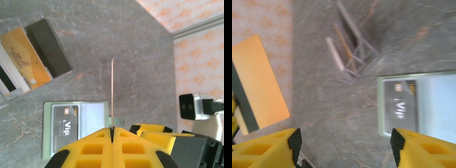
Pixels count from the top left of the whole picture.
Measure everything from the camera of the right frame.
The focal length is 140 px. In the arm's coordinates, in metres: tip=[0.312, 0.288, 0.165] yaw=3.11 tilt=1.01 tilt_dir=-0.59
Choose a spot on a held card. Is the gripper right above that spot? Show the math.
Held card: pixel (260, 84)
Spot straight below the gripper: (431, 110)
Gap right in the image ~ -0.079 m
Gap up in the image ~ 0.034 m
Image right, in the arm's axes = (cos(yaw), sin(yaw)) = (cos(3.11), sin(3.11)) = (-1.000, 0.032)
Image up, in the arm's axes = (-sin(yaw), cos(yaw)) = (-0.032, -1.000)
Move = gap right * image right + gap up * image up = -0.079 * (-1.000, 0.032) + 0.034 * (-0.032, -1.000) = (0.078, -0.037) m
New position = tip + move = (0.312, 0.288) + (0.078, -0.037) = (0.390, 0.251) m
Distance to move = sqrt(0.078**2 + (-0.037)**2) = 0.086 m
Lined up (within 0.02 m)? 0.086 >= 0.02, so no
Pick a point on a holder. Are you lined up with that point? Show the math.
Holder: pixel (380, 105)
Spot straight below the gripper: (431, 110)
Gap right in the image ~ -0.084 m
Gap up in the image ~ -0.004 m
Image right, in the arm's axes = (cos(yaw), sin(yaw)) = (cos(3.11), sin(3.11)) = (-1.000, 0.032)
Image up, in the arm's axes = (-sin(yaw), cos(yaw)) = (-0.032, -1.000)
Move = gap right * image right + gap up * image up = -0.084 * (-1.000, 0.032) + (-0.004) * (-0.032, -1.000) = (0.084, 0.001) m
New position = tip + move = (0.312, 0.288) + (0.084, 0.001) = (0.396, 0.289) m
Distance to move = sqrt(0.084**2 + 0.001**2) = 0.084 m
Lined up (within 0.02 m)? 0.084 >= 0.02, so no
